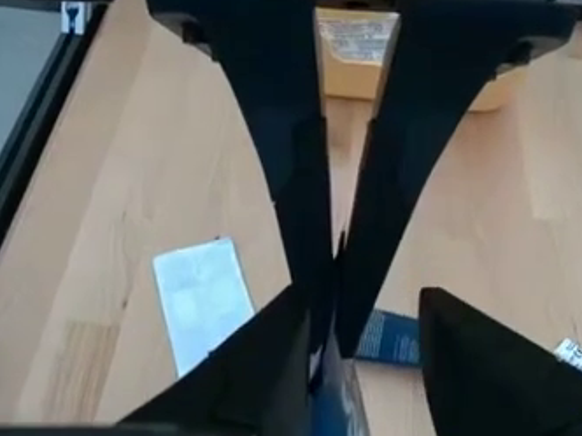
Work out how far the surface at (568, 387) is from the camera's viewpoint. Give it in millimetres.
66 millimetres.
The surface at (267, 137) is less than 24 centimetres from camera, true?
Yes.
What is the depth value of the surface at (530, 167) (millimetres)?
451 millimetres.
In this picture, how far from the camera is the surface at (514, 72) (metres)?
0.435 metres.
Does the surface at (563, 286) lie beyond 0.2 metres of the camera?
Yes.
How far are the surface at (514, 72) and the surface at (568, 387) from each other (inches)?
16.4 inches.
